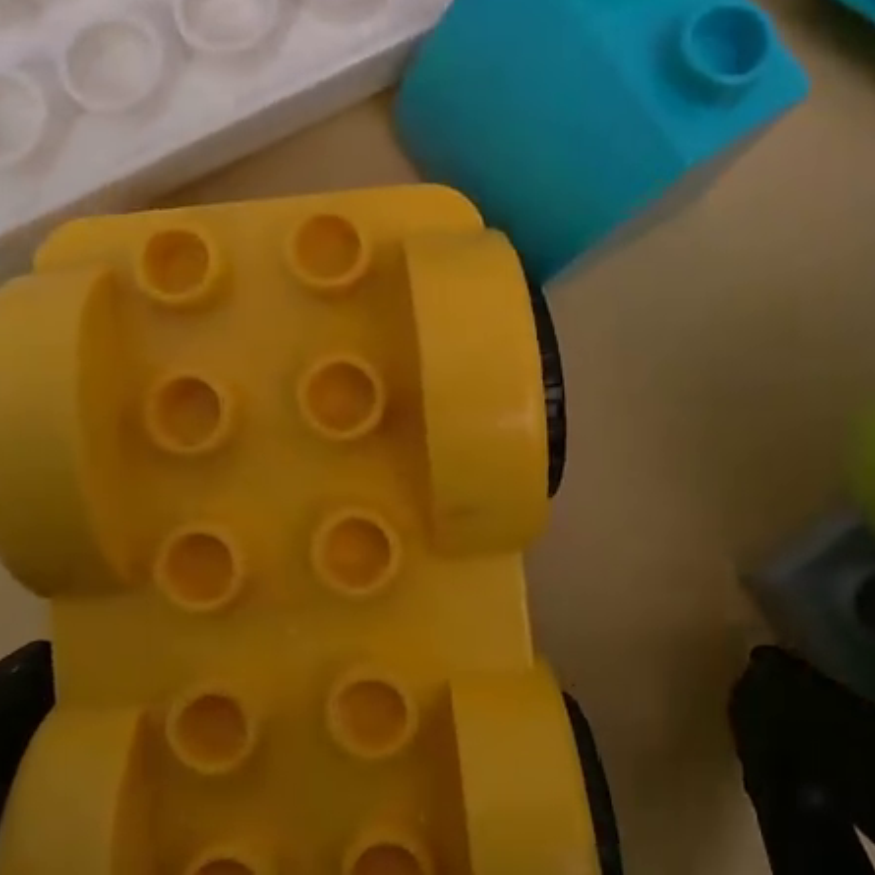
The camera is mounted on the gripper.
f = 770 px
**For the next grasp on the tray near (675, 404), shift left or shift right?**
right

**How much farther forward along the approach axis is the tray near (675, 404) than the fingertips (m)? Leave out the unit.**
0.025

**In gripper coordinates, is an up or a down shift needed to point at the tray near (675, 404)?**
up

